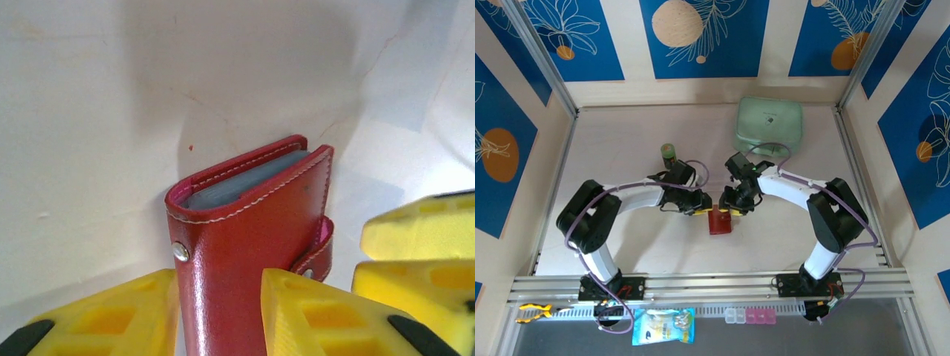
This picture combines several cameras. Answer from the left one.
### How far does the hand need to go straight ahead to be even with the card holder at <238, 240>? Measure in centimeters. Digits only.
1.0

### Gripper-to-card holder at <238, 240> alignment offset, please. Measure in centimeters.
right by 0.6, up by 0.8

